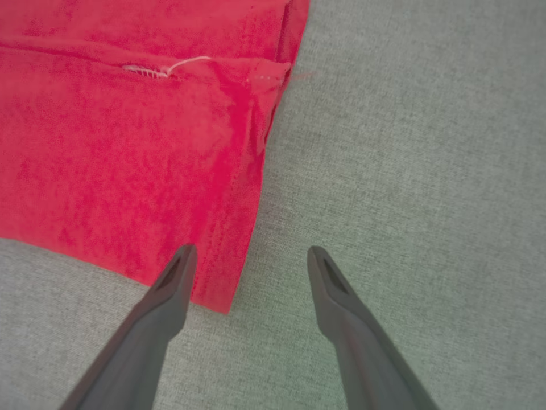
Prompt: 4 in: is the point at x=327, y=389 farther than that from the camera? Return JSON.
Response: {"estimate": true}

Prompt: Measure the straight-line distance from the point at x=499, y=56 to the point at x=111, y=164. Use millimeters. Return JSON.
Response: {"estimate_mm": 214}

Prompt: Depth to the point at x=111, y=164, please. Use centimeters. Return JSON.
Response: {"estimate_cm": 13.0}

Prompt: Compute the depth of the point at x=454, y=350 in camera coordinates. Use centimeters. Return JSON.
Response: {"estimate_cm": 14.3}

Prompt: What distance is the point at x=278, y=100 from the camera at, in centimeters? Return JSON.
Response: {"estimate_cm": 14.0}

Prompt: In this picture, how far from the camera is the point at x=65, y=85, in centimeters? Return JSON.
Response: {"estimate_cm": 12.7}

